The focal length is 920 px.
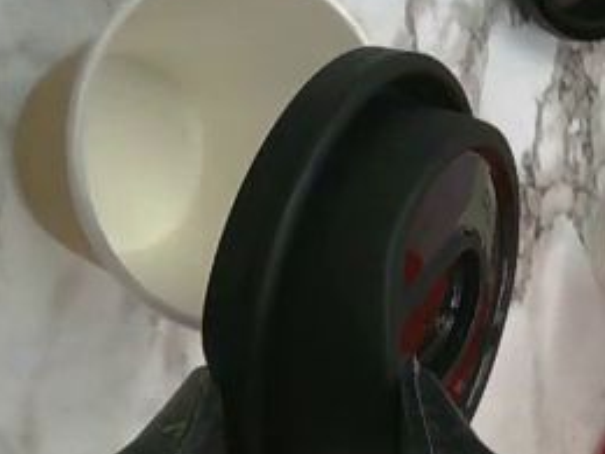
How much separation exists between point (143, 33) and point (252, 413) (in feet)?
0.52

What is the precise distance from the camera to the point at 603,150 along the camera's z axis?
425mm

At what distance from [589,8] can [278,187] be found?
0.31m

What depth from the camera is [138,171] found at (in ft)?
0.99

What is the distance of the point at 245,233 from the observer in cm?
13.4

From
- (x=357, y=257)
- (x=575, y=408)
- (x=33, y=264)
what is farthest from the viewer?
(x=575, y=408)

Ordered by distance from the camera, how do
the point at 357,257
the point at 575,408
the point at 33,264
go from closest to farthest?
the point at 357,257
the point at 33,264
the point at 575,408

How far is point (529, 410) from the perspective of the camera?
40.5cm

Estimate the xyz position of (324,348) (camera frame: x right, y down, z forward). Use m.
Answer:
(0.003, 0.018, 0.132)

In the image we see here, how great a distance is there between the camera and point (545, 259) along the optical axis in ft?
1.34

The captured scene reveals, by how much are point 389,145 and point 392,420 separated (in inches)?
1.87

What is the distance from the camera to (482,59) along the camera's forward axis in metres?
0.38

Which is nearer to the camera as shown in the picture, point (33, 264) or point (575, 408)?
point (33, 264)

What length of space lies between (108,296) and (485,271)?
0.16m

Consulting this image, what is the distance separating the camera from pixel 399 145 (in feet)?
0.48

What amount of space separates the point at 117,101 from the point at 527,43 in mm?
189

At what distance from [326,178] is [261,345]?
28 millimetres

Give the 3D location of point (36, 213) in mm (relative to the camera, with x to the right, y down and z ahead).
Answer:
(-80, -4, 280)

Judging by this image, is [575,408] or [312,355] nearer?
[312,355]

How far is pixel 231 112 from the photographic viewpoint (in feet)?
1.04

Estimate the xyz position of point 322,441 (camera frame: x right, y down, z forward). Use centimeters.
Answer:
(0.3, 3.2, 13.6)

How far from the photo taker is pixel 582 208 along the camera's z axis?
0.42 meters
